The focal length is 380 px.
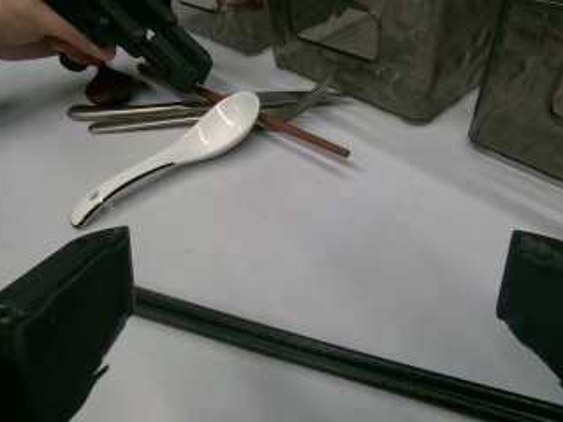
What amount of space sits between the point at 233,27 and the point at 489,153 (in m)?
0.24

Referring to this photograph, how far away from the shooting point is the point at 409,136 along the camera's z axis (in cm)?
22.9

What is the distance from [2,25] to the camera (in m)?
0.27

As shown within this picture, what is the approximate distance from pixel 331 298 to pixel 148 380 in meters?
0.08

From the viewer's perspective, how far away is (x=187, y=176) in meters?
0.24

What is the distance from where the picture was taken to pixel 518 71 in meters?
0.17

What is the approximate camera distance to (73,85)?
364 mm

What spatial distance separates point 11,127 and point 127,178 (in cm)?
18.3

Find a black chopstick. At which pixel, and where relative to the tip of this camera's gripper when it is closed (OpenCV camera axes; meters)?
(343, 357), offset (0.016, 0.048, 0.031)

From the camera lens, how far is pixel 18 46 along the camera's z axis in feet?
0.95

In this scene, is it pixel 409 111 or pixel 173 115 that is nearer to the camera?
pixel 409 111

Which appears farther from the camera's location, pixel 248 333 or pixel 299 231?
pixel 299 231

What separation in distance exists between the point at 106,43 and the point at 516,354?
0.30 m

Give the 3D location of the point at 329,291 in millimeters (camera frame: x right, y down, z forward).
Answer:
(21, 35, 166)

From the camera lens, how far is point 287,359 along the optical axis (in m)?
0.15

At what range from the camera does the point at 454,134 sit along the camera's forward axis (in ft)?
0.73

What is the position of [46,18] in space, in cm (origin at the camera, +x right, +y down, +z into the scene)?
(-16.4, -13.5, 26.3)

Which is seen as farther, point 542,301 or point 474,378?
point 474,378
